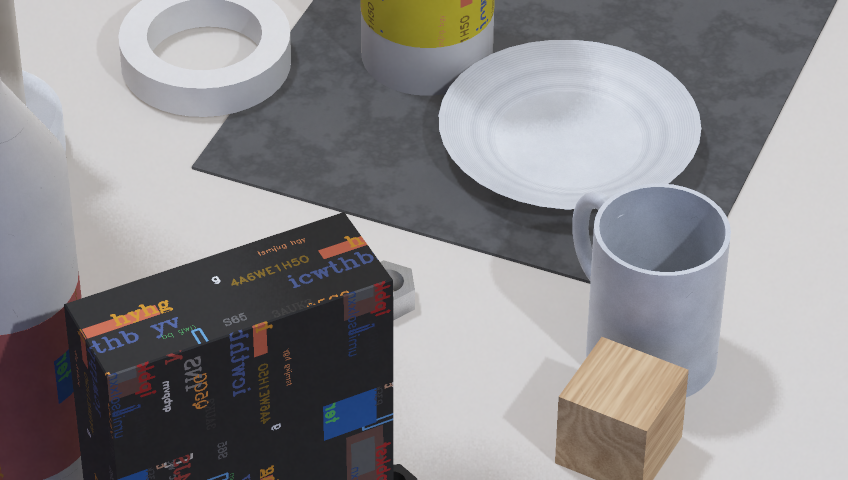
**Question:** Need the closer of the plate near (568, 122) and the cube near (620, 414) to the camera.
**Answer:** the cube

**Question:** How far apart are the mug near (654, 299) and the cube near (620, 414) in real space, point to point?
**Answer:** around 0.07 m

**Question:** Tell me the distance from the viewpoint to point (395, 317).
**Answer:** around 1.70 m

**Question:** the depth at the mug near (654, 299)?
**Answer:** around 1.59 m

